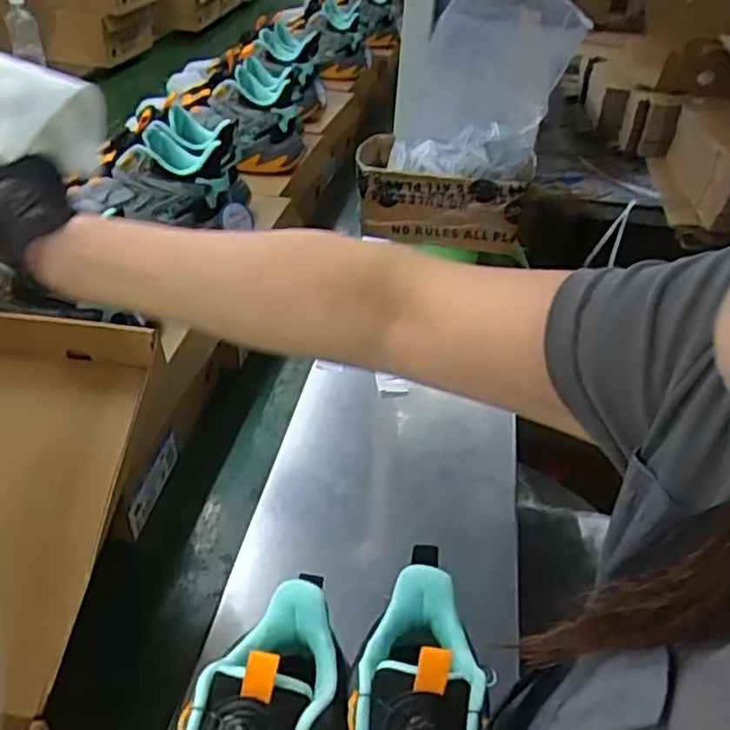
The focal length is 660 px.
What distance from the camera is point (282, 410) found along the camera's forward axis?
731mm

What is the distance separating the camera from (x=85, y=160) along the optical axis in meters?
0.446

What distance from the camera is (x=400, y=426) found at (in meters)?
0.689

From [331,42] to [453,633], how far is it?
1293 millimetres

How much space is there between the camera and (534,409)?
34.7cm

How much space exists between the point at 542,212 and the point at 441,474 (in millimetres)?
739

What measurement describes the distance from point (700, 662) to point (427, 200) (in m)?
0.752

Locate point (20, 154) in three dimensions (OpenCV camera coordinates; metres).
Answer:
(-0.224, -0.137, 0.432)

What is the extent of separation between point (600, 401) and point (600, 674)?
0.357 feet

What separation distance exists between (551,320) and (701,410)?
74mm

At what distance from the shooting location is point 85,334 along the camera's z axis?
19.93 inches

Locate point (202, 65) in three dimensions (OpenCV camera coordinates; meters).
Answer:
(-0.297, -0.545, 1.207)

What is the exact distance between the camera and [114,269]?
381mm

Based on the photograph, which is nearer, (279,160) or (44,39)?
(279,160)

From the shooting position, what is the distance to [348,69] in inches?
56.63

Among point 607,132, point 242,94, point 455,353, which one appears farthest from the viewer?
point 607,132

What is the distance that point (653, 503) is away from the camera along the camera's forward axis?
0.915 feet

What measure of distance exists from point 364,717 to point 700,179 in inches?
44.93

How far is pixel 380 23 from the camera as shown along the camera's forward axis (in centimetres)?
164.0

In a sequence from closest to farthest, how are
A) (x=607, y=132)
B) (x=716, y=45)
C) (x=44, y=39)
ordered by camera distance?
(x=716, y=45) < (x=607, y=132) < (x=44, y=39)

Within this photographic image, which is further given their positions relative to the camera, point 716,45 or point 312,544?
point 716,45

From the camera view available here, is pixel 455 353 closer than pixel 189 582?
Yes

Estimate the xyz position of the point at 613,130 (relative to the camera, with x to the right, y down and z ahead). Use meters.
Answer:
(0.531, -0.500, 1.415)
